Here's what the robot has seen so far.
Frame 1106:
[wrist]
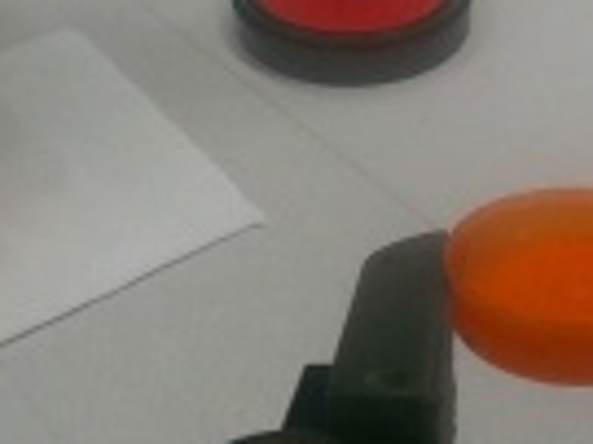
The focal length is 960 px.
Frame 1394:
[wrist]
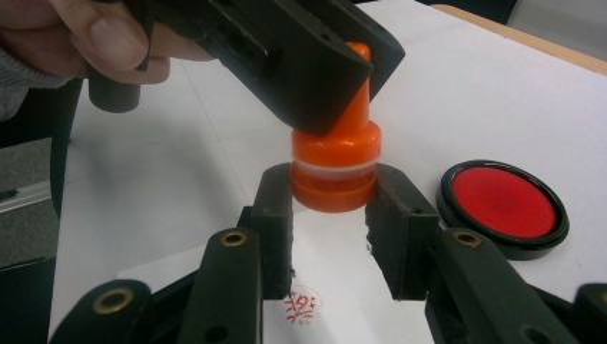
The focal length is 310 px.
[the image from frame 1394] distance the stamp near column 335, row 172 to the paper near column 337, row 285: 4 inches
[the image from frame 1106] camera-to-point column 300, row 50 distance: 10 inches
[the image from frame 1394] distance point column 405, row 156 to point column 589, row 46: 64 inches
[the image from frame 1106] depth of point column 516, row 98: 10 inches
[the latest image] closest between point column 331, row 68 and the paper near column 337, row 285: point column 331, row 68
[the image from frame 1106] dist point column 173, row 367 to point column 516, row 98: 5 inches
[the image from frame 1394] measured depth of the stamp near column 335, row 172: 3 inches
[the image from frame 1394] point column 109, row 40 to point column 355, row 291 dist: 6 inches
